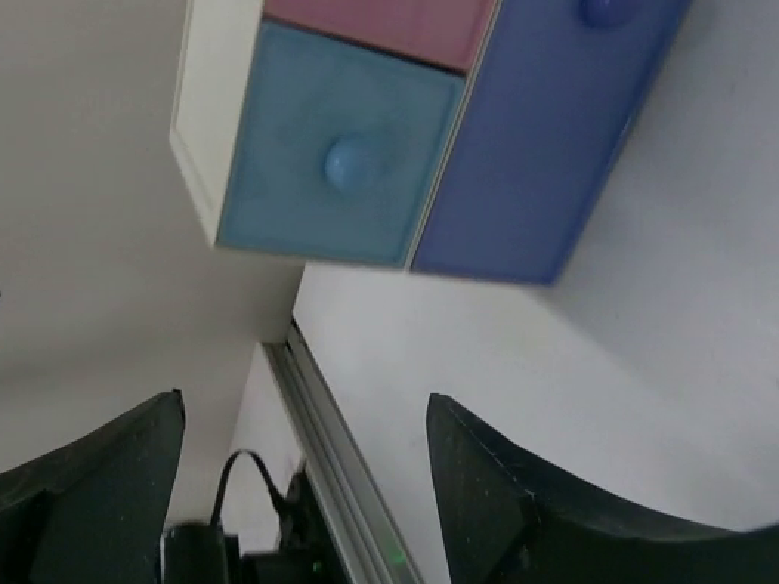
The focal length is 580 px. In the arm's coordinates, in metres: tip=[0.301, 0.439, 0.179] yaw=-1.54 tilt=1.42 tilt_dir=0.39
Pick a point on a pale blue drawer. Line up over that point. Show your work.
Pale blue drawer: at (346, 123)
Where the gripper would land: (694, 438)
Gap right in the image ≈ -0.015 m
Gap up in the image ≈ 0.104 m
Image right, in the arm's axes = (cos(yaw), sin(yaw)) = (cos(-1.54), sin(-1.54)) = (0.031, -1.000)
Image up, in the arm's axes = (-sin(yaw), cos(yaw)) = (1.000, 0.031)
Move = gap right × image right + gap up × image up = -0.015 × (0.031, -1.000) + 0.104 × (1.000, 0.031) = (0.104, 0.018) m
Goal = tip + move = (0.301, 0.439) + (0.104, 0.018) = (0.405, 0.457) m
Length of the move = √(0.104² + 0.018²) = 0.106 m
Lined up already (within 0.02 m)? 0.106 ≥ 0.02, so no
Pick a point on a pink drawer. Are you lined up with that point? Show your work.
Pink drawer: at (435, 22)
Where the gripper would land: (694, 438)
Gap right in the image ≈ 0.012 m (as if seen from straight overhead; perspective puts the point's pixel left of the landing spot)
Gap up in the image ≈ 0.132 m
Image right, in the arm's axes = (cos(yaw), sin(yaw)) = (cos(-1.54), sin(-1.54)) = (0.031, -1.000)
Image up, in the arm's axes = (-sin(yaw), cos(yaw)) = (1.000, 0.031)
Move = gap right × image right + gap up × image up = 0.012 × (0.031, -1.000) + 0.132 × (1.000, 0.031) = (0.132, -0.008) m
Goal = tip + move = (0.301, 0.439) + (0.132, -0.008) = (0.433, 0.431) m
Length of the move = √(0.132² + (-0.008)²) = 0.132 m
Lined up (within 0.02 m)? 0.132 ≥ 0.02, so no
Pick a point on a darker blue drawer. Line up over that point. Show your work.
Darker blue drawer: at (575, 49)
Where the gripper would land: (694, 438)
Gap right in the image ≈ 0.016 m (as if seen from straight overhead; perspective puts the point's pixel left of the landing spot)
Gap up in the image ≈ 0.141 m
Image right, in the arm's axes = (cos(yaw), sin(yaw)) = (cos(-1.54), sin(-1.54)) = (0.031, -1.000)
Image up, in the arm's axes = (-sin(yaw), cos(yaw)) = (1.000, 0.031)
Move = gap right × image right + gap up × image up = 0.016 × (0.031, -1.000) + 0.141 × (1.000, 0.031) = (0.141, -0.012) m
Goal = tip + move = (0.301, 0.439) + (0.141, -0.012) = (0.442, 0.427) m
Length of the move = √(0.141² + (-0.012)²) = 0.142 m
Lined up already (within 0.02 m)? 0.142 ≥ 0.02, so no
